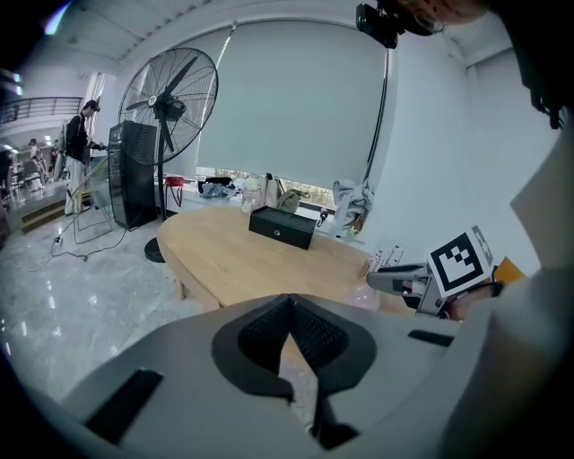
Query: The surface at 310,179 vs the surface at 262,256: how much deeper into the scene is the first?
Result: ~81.4 cm
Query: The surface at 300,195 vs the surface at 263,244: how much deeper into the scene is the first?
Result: ~72.7 cm
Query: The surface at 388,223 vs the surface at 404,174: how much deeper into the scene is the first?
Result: ~16.9 cm
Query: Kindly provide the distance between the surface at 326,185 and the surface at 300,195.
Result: ~27.6 cm
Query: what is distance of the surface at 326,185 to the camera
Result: ~120.8 cm
